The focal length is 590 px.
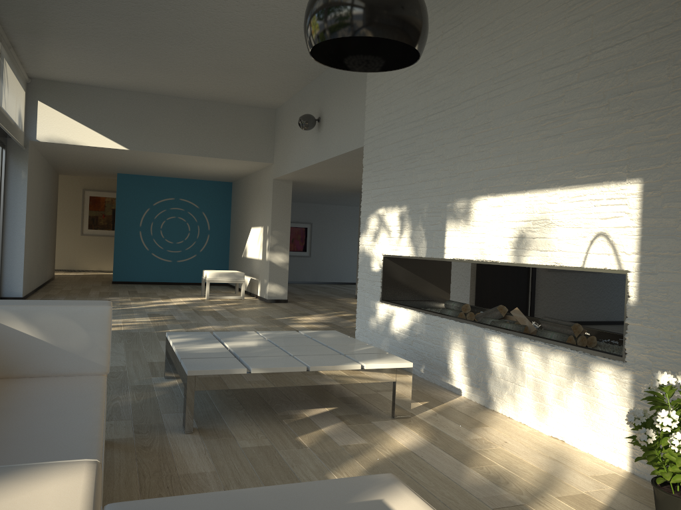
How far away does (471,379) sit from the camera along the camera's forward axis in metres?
3.73

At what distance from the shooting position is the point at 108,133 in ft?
27.6

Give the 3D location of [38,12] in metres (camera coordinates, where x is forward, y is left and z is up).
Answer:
(5.65, 2.89, 2.25)

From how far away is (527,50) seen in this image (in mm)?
3356

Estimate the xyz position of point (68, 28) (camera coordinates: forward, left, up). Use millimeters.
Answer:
(6038, 2788, 2248)

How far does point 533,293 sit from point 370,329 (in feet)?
11.3

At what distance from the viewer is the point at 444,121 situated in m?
4.17

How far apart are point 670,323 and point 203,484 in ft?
6.48

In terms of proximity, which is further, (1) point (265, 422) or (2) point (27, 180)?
(2) point (27, 180)

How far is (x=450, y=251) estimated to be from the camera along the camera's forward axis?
13.2ft

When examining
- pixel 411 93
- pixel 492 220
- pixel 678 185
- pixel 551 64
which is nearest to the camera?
pixel 678 185

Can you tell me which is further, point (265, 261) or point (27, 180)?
point (265, 261)

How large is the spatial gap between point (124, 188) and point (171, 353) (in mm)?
8969

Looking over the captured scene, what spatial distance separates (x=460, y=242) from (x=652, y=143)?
5.00 feet

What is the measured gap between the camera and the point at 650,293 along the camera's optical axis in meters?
2.52

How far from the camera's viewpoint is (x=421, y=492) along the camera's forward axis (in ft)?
7.45

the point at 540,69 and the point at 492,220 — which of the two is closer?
the point at 540,69

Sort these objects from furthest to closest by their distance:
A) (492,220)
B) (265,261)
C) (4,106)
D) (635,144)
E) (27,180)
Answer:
(265,261)
(27,180)
(4,106)
(492,220)
(635,144)

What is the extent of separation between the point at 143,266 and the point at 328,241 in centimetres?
450

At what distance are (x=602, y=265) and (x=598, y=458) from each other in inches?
35.3

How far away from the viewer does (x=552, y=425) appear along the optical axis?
119 inches

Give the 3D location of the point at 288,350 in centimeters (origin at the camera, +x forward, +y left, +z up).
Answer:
(347, 30, -61)

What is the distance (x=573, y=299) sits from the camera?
804cm
